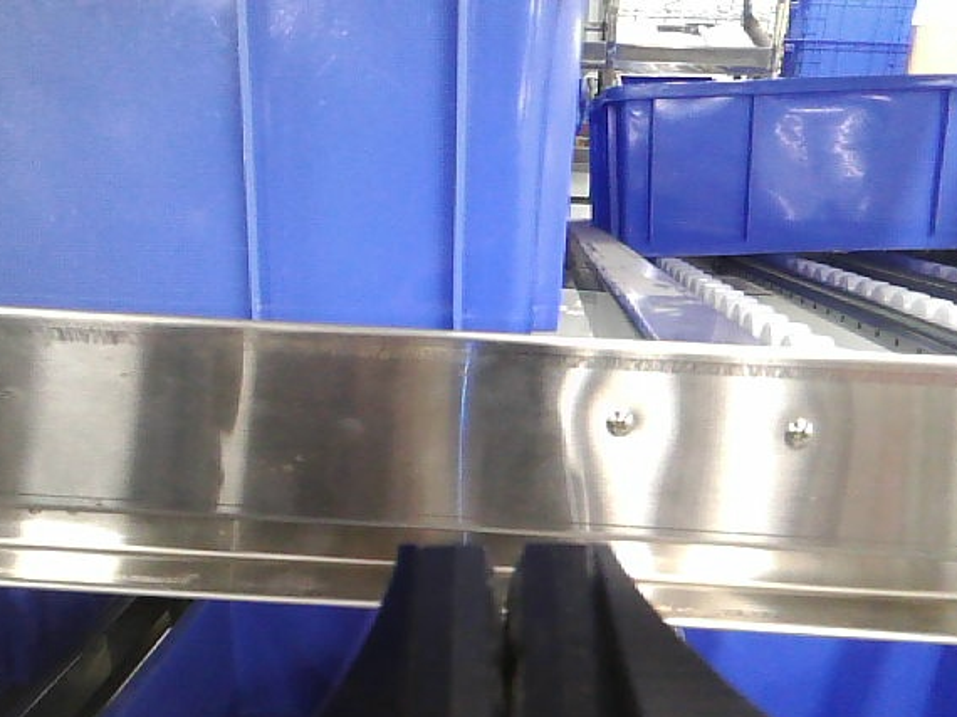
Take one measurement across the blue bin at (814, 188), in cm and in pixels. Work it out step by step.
Physical size ~ 17.4 cm
Edge pixels: (812, 78), (816, 250)
Size in pixels = sqrt((816 - 812)**2 + (250 - 78)**2) = 172 px
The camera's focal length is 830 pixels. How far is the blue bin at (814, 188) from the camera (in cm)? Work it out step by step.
Depth = focal length * physical size / size in pixels = 830 * 17.4 / 172 = 84.0 cm
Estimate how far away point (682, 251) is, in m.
0.892
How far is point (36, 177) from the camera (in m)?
0.274
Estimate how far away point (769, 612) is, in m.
0.290
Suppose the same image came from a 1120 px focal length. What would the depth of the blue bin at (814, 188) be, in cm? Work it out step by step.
Depth = focal length * physical size / size in pixels = 1120 * 17.4 / 172 = 113.3 cm
